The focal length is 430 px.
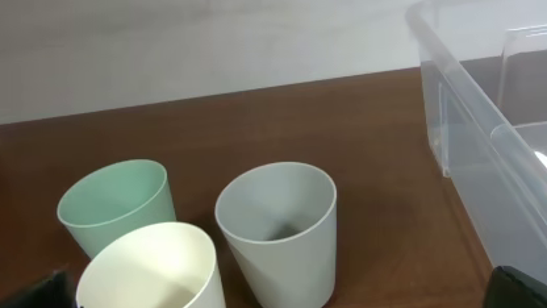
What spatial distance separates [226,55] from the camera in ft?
2.040

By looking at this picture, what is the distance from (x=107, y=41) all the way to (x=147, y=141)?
0.180m

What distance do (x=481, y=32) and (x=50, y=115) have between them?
0.640 m

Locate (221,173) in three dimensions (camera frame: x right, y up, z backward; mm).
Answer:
(-56, -20, -463)

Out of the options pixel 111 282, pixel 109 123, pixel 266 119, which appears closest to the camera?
pixel 111 282

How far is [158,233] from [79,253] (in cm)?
17.0

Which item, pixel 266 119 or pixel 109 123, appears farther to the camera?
pixel 109 123

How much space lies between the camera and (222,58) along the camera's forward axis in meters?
0.625

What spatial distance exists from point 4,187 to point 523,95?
1.943ft

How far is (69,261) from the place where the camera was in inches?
15.24

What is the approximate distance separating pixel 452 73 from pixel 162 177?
0.217 metres

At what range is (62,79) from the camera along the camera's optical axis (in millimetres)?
664

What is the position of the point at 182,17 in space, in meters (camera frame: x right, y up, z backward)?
(-0.129, 0.192, -0.599)

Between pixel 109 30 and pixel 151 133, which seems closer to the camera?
pixel 151 133

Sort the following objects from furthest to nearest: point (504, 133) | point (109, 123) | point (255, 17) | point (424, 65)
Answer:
point (109, 123) → point (255, 17) → point (424, 65) → point (504, 133)

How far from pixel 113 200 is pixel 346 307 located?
0.650 feet

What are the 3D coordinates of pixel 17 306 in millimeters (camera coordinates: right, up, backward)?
(-45, -27, -77)

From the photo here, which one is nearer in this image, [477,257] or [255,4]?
[477,257]

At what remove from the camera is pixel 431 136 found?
0.414 metres

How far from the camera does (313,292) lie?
10.85 inches

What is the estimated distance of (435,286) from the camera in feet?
0.956

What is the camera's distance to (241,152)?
1.621 ft

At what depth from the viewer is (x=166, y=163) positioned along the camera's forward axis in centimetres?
50.2
